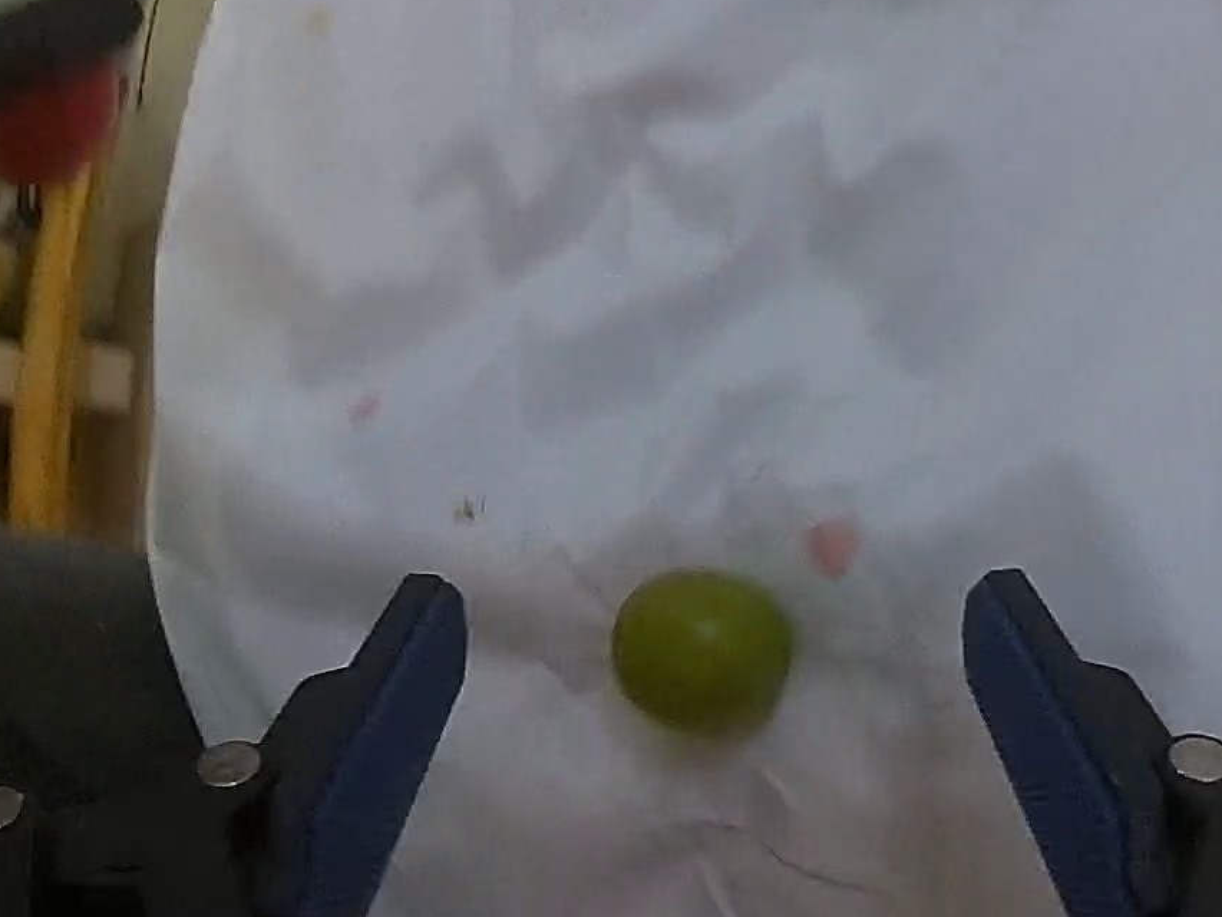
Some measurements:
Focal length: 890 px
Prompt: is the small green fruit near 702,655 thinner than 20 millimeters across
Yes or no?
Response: No

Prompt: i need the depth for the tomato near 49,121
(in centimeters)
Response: 11.7

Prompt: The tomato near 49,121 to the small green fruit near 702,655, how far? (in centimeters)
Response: 14.7

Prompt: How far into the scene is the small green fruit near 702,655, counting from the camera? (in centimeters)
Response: 14.4

